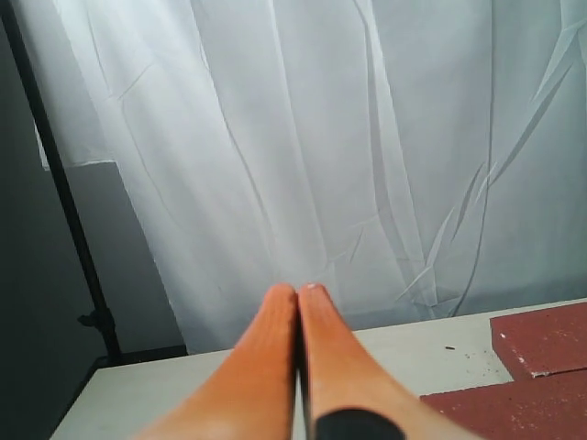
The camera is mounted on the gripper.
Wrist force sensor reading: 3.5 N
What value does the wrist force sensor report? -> 3.5 N.
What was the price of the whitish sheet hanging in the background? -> The price of the sheet cannot be determined from the photo.
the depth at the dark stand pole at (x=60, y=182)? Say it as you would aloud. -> seventy-two centimetres
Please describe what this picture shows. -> The picture shows orange gripper fingers above a pale surface with reddish-brown pieces on the right, in front of a hanging whitish sheet and a dark pole.
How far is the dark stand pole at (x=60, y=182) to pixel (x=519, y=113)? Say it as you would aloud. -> seventy-one centimetres
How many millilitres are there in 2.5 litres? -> There are 2,500 millilitres in 2.5 litres.
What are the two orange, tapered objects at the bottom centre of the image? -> The gripper's fingers.
